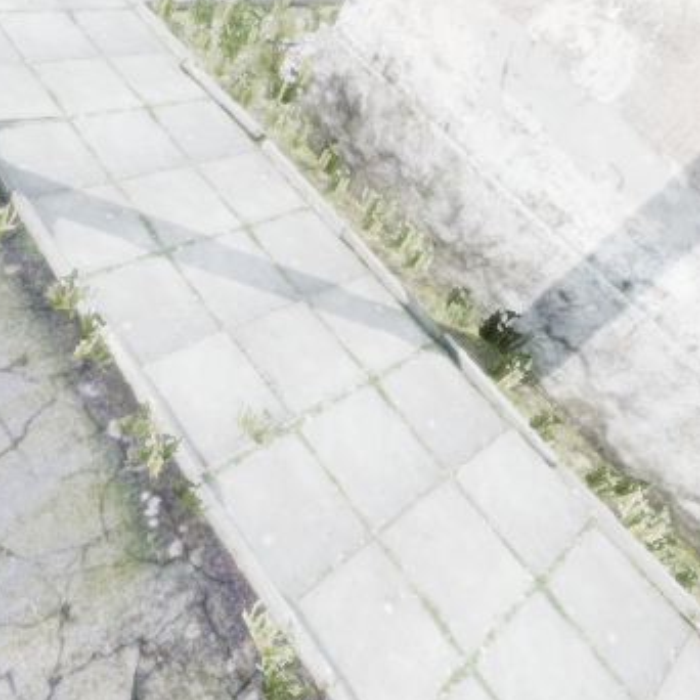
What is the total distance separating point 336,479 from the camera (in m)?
5.40

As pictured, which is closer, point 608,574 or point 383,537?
point 383,537

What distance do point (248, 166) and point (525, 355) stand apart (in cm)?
349

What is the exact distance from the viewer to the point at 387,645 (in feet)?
16.0

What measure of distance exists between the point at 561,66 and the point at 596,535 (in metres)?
4.04

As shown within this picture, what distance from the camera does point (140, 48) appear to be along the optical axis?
7.57 metres

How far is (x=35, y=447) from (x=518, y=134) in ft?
16.2

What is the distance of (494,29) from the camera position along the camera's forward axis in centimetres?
595

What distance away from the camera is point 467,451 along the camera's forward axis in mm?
6225

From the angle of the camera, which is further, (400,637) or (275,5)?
(275,5)

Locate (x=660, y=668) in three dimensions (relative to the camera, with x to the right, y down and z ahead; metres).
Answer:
(2.25, 2.33, 5.87)

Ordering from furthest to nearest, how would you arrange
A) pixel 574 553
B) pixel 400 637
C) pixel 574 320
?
pixel 574 320 → pixel 574 553 → pixel 400 637

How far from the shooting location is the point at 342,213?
7422 millimetres

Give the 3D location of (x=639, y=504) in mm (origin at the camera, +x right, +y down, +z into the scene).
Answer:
(2557, 1331, 6848)

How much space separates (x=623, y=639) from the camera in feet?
19.2

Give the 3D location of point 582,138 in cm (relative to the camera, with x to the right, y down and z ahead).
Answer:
(196, -187, 588)

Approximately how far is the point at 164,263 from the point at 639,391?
4.42 meters

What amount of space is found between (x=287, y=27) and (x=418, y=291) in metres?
4.71

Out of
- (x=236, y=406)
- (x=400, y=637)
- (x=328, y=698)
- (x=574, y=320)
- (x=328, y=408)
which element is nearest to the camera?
(x=328, y=698)

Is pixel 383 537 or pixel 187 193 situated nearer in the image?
pixel 383 537

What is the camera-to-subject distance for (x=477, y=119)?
6.39 metres

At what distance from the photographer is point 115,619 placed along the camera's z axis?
408cm

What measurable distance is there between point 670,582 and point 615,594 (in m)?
0.51
